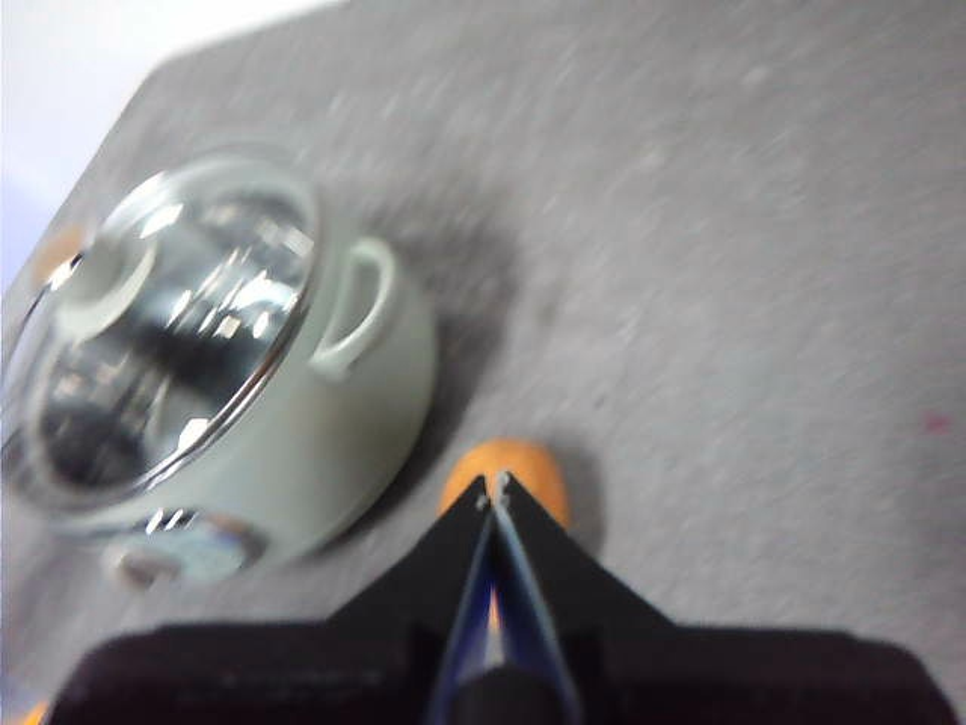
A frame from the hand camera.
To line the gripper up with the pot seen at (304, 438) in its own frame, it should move 9.5 centimetres to the left and 8.7 centimetres down.
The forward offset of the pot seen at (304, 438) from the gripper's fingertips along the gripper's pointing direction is 18.7 centimetres.
